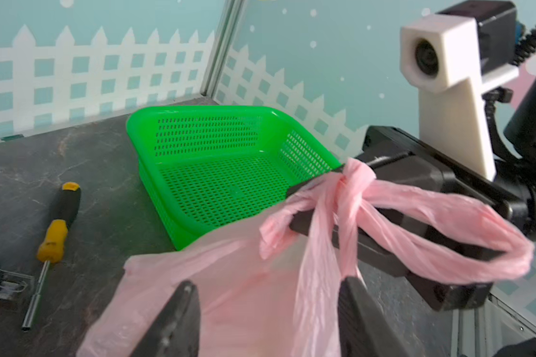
| remaining fingertip advance to the knot at x=351, y=175 | 0.073 m |
| remaining fingertip advance to the screwdriver at x=58, y=225 | 0.245 m |
| required lateral move for the knot at x=351, y=175 | right |
| the screwdriver at x=58, y=225 lateral offset from jaws | 0.257 m to the left |
